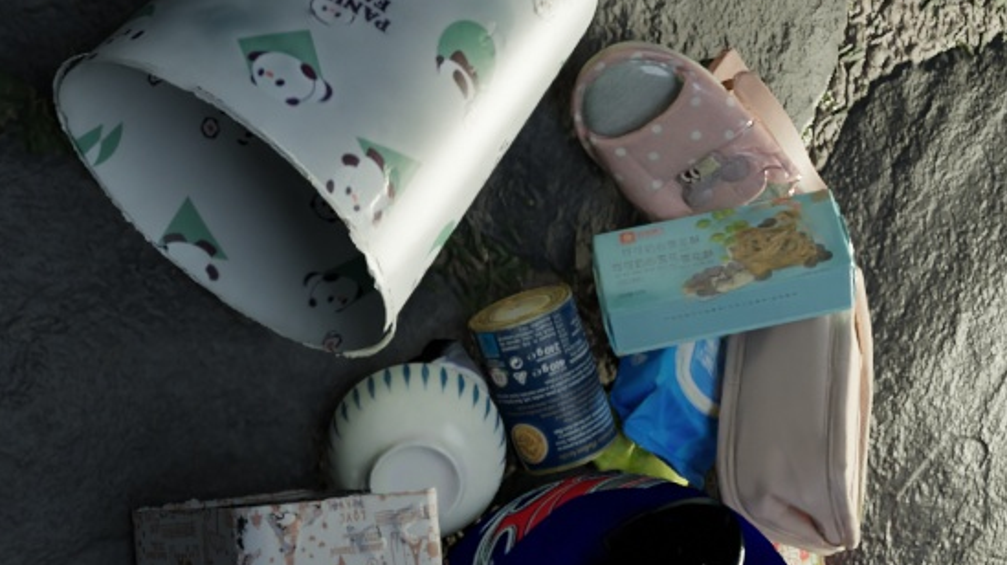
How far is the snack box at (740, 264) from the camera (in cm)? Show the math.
Edges: (598, 299), (852, 248)
Real size ≈ 17.9 cm
Apparent size = √((852 - 598)² + (299 - 248)²) = 259 px
Focal length ≈ 1680 px
Distance from the camera = focal length · real size / apparent size = 1680 · 17.9 / 259 = 116.1 cm
